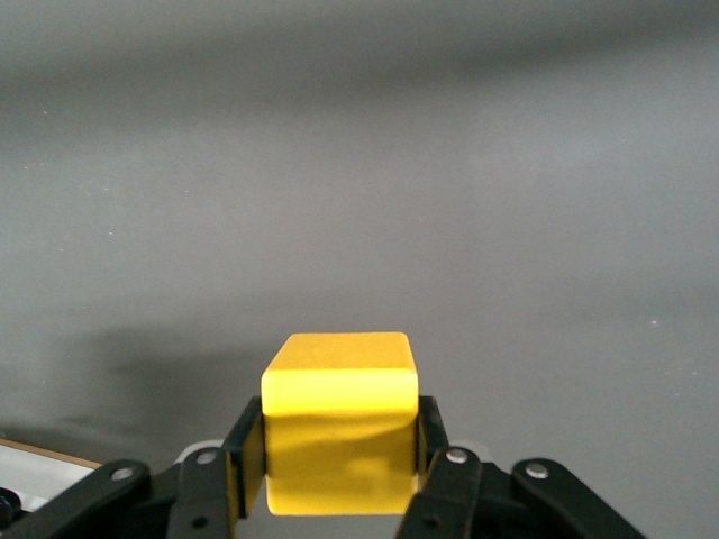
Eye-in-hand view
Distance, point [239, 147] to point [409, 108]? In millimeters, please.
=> My estimate is 204 millimeters.
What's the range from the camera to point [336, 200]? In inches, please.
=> Close to 20.4 inches.
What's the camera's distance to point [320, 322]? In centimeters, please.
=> Depth: 55.6 centimeters.
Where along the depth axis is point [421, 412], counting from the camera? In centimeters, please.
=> Its depth is about 14.5 centimeters.
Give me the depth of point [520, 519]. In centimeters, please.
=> I'd say 10.2 centimeters.
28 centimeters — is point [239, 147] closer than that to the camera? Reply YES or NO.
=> NO
